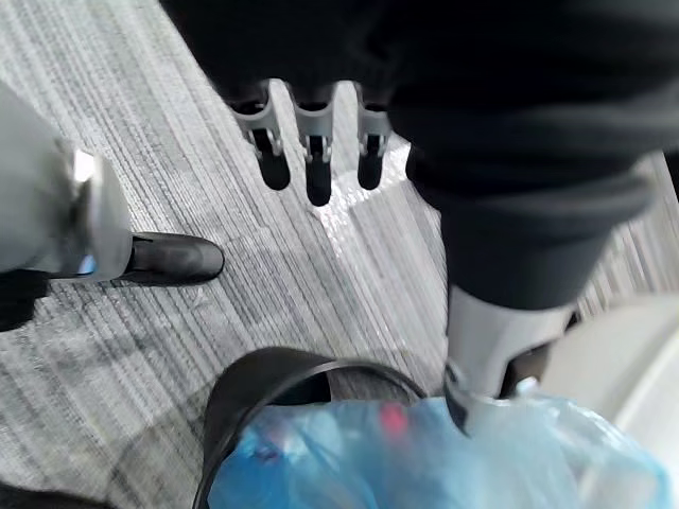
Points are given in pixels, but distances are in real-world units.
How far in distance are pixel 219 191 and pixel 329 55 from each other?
1.445 ft

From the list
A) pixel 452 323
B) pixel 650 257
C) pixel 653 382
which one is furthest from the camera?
pixel 650 257

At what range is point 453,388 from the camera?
75 mm

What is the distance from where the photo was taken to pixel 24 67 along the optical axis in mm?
380

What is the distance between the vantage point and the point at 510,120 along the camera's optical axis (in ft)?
0.142

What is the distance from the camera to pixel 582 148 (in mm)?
42

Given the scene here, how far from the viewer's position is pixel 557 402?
164 millimetres

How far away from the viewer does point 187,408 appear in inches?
16.54

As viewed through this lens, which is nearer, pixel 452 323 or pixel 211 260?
pixel 452 323

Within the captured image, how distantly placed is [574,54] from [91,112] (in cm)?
53.3

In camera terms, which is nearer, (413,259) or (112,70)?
(112,70)

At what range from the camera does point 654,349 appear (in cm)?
37.0

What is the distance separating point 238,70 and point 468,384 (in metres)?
0.091

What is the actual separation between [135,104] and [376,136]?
1.405ft

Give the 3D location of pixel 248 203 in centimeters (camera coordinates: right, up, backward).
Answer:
(-14.9, 8.9, -47.7)

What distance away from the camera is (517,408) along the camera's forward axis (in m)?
0.072

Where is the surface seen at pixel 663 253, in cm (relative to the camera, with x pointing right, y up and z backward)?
(107.1, 2.9, -108.2)
